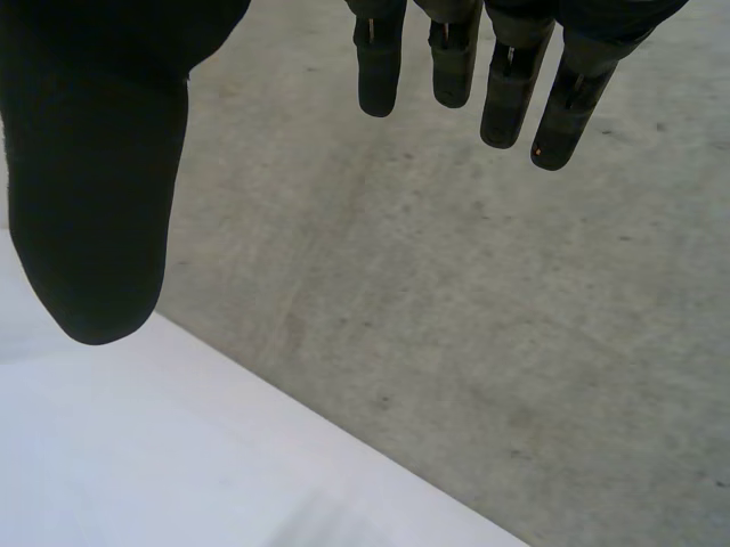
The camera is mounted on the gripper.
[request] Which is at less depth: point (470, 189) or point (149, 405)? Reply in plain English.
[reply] Point (149, 405) is nearer.
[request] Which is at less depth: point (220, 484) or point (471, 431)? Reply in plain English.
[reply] Point (220, 484) is nearer.
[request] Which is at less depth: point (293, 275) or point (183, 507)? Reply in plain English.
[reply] Point (183, 507) is nearer.
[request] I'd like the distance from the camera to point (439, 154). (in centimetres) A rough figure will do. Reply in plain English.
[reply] I'd estimate 66 cm.
